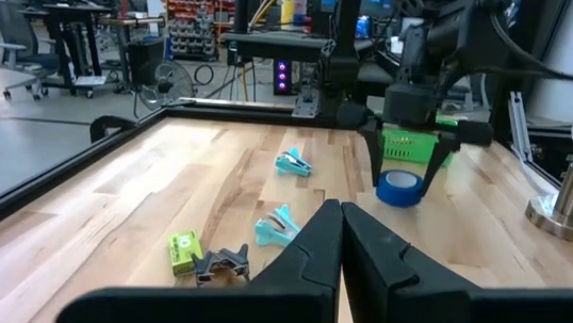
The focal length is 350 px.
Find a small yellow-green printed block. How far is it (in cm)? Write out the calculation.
Pixel: (183, 242)
Edges: (171, 255), (200, 250)
Size in the image = √((200 - 171)² + (255 - 250)²) = 29 px
Physical size ≈ 2.8 cm
Depth = focal length · physical size / size in the image = 350 · 2.8 / 29 = 33.8 cm
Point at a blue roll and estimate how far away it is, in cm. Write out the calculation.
Pixel: (398, 189)
Edges: (378, 185), (420, 191)
Size in the image = √((420 - 378)² + (191 - 185)²) = 42 px
Physical size ≈ 5.5 cm
Depth = focal length · physical size / size in the image = 350 · 5.5 / 42 = 45.8 cm
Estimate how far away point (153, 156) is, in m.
0.57
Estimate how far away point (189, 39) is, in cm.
397.5
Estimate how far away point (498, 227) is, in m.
0.46
